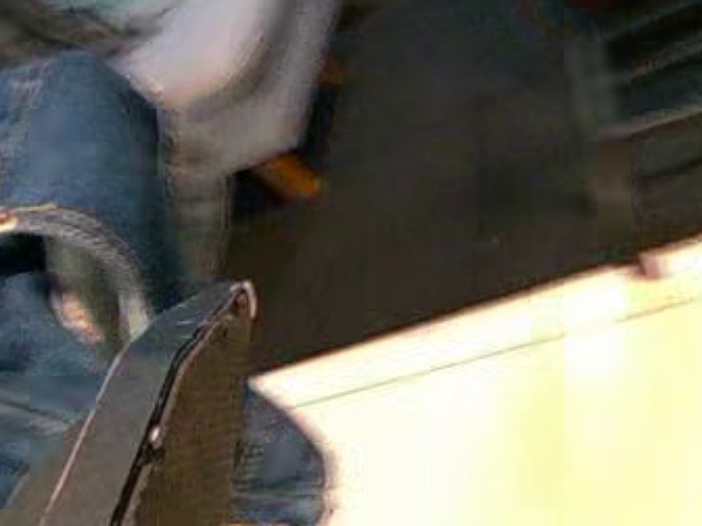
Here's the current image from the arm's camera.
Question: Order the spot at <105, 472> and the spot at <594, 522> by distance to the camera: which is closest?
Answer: spot at <105, 472>

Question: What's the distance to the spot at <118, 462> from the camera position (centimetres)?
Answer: 8.0

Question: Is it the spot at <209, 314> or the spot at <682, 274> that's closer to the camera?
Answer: spot at <209, 314>

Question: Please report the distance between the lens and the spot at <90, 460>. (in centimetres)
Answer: 8.1

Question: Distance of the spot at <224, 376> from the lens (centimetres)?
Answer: 9.9

